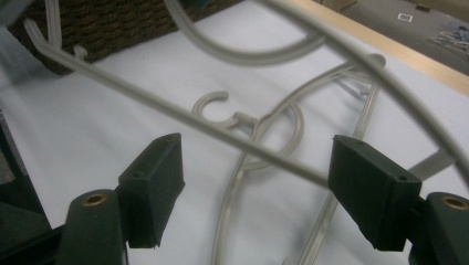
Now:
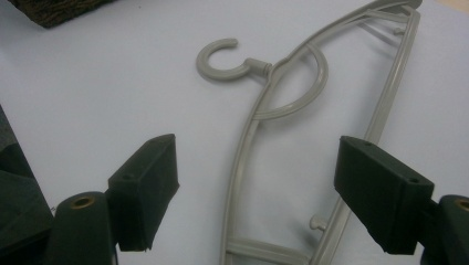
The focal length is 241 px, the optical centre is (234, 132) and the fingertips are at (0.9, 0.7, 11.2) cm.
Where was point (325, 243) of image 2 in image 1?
out of view
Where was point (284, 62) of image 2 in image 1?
[268, 116]
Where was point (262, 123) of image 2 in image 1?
[247, 173]
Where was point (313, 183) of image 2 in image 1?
[288, 227]
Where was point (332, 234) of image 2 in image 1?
out of view
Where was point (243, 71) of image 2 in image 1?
[233, 123]
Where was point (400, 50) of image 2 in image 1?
[367, 102]
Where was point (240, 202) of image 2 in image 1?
[226, 243]
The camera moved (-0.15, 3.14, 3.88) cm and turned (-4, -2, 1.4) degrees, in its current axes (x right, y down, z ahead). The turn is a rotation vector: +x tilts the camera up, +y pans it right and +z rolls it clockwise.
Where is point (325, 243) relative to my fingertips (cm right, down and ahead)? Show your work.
Match in image 1: out of view, so can't triangulate
Estimated depth ~ 15.4 cm
Right of the camera = (x - centre x) * depth / focal length = (325 - 234) * 15.4 / 241 = 5.8 cm
Down from the camera = (y - centre y) * depth / focal length = (243 - 132) * 15.4 / 241 = 7.1 cm
Offset = (right, down, depth) - fingertips = (5.8, 7.1, 15.4) - (0.9, 0.7, 11.2) = (4.9, 6.4, 4.2) cm
Between the fingers? no
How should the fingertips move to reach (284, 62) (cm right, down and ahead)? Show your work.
Match in image 1: (268, 116)
Lens distortion: small
With the camera's turn undone = (268, 116) rotated by (4, 2, -1.4) degrees = (276, 98)
Shift in y = 98 - 62 = 36 px
Pixels from centre = 98 - 132 = -34 px
Depth = (focal length * move down - pixels from centre * move ahead) / shift = (241 * 3.14 - (-34) * 3.88) / 36 = (756.74 - (-131.92)) / 36 = 888.66 / 36 = 24.7 cm
Right of the camera = (x - centre x) * depth / focal length = (284 - 234) * 24.7 / 241 = 5.1 cm
Down from the camera = (y - centre y) * depth / focal length = (62 - 132) * 24.7 / 241 = -7.2 cm
Offset = (right, down, depth) - fingertips = (5.1, -7.2, 24.7) - (0.9, 0.7, 11.2) = (4.2, -7.9, 13.5) cm
Between the fingers? no
